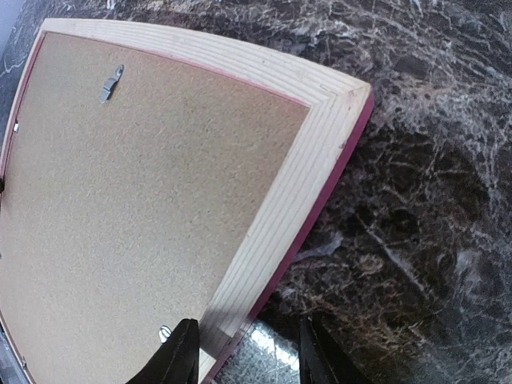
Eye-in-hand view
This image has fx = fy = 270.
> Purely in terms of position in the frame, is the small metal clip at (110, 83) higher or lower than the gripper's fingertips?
higher
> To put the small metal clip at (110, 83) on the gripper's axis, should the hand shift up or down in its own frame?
up
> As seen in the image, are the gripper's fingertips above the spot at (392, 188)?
no
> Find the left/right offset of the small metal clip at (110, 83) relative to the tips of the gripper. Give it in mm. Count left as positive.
86
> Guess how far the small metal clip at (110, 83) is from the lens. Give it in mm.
145
